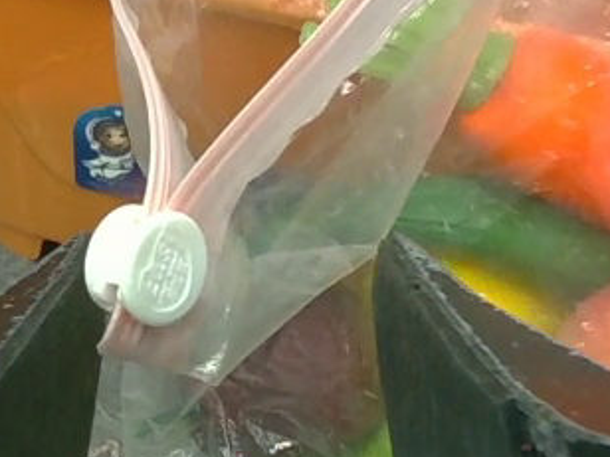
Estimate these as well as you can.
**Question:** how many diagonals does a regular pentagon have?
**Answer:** A regular pentagon has five diagonals.

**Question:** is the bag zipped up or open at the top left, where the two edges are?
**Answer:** It's open there, with the two zip edges spread apart in a V.

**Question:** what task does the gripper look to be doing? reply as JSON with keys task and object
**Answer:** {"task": "opening or closing a zip bag", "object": "clear plastic bag with a slider"}

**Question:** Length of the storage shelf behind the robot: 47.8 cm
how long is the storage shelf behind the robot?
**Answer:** The storage shelf is 47.8 cm long.

**Question:** depth from camera for the spot at pixel [4, 131]
Use m. Format: JSON
**Answer:** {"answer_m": 0.307}

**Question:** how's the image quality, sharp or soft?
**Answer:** It's a bit soft and grainy, with some glare off the clear plastic.

